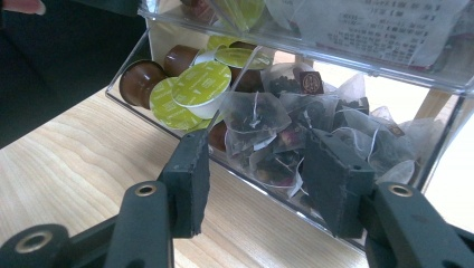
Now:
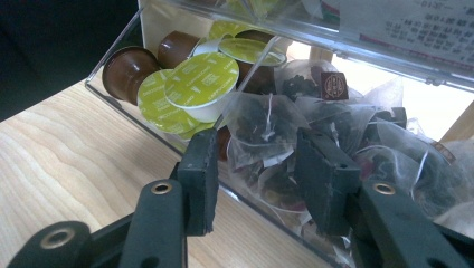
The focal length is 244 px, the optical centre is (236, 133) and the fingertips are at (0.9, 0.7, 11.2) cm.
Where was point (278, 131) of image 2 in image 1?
[265, 121]
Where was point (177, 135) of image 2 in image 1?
[182, 131]
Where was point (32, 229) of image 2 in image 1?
[66, 216]
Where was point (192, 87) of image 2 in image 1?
[194, 90]
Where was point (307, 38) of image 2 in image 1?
[281, 46]
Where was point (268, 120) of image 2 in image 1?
[254, 111]
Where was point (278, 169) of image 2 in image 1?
[265, 151]
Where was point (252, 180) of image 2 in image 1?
[246, 163]
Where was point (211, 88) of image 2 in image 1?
[209, 90]
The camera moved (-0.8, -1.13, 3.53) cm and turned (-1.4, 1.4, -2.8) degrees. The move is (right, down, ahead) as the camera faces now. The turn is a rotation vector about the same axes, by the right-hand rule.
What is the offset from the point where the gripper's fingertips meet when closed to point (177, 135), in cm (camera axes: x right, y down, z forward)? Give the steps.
Same point in image 1: (182, 131)
Lens distortion: small
With the camera's turn undone = (182, 131) rotated by (1.4, -1.4, 2.8) degrees = (176, 122)
Parallax in y = 122 - 135 = -13 px
Pixels from centre = 122 - 133 = -11 px
Depth = (focal length * move down - pixels from centre * move ahead) / parallax = (244 * (-1.13) - (-11) * 3.53) / (-13) = (-275.72 - (-38.83)) / (-13) = -236.89 / (-13) = 18.2 cm
Right of the camera = (x - centre x) * depth / focal length = (177 - 236) * 18.2 / 244 = -4.4 cm
Down from the camera = (y - centre y) * depth / focal length = (135 - 133) * 18.2 / 244 = 0.1 cm
Offset = (right, down, depth) - fingertips = (-4.4, 0.1, 18.2) - (0.9, 0.7, 11.2) = (-5.3, -0.6, 7.0) cm
If I closed now, would that point be between the fingertips? no
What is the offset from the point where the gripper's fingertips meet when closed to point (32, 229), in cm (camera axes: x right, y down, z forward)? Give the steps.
Same point in image 1: (66, 216)
Lens distortion: small
With the camera's turn undone = (66, 216) rotated by (1.4, -1.4, 2.8) degrees = (55, 202)
Parallax in y = 202 - 229 = -27 px
Pixels from centre = 202 - 133 = 69 px
Depth = (focal length * move down - pixels from centre * move ahead) / parallax = (244 * (-1.13) - 69 * 3.53) / (-27) = (-275.72 - 243.57) / (-27) = -519.29 / (-27) = 19.2 cm
Right of the camera: about -16.2 cm
Down from the camera: about 7.7 cm
Offset = (right, down, depth) - fingertips = (-16.2, 7.7, 19.2) - (0.9, 0.7, 11.2) = (-17.1, 7.0, 8.0) cm
If I closed now, would that point be between the fingertips? no
